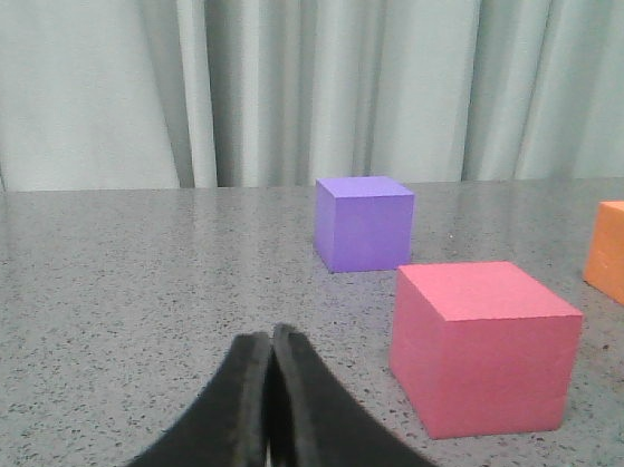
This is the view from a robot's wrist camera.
Question: The purple cube located at (363, 212) — how far ahead of the fingertips along the approach axis?
Answer: around 0.289 m

Question: Looking at the image, does the pink-red cube located at (485, 339) sit to the right of the end effector?
Answer: yes

Question: Would the orange cube located at (604, 272) remain out ahead of the end effector after it moves 0.1 m forward?
Answer: yes

Question: State the lateral offset of the orange cube located at (604, 272) with respect to the gripper tips.
Answer: right: 0.238 m

